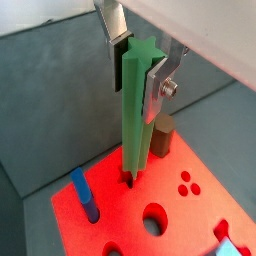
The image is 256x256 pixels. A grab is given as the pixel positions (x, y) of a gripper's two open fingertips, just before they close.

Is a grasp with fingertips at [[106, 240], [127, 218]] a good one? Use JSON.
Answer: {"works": false, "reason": "misses"}

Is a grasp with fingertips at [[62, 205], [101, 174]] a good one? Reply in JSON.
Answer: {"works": true}

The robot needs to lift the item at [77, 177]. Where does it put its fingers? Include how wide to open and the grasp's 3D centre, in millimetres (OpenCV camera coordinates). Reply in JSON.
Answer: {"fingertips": [[73, 208], [98, 189]], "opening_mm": 38, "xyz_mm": [-54, 73, 218]}

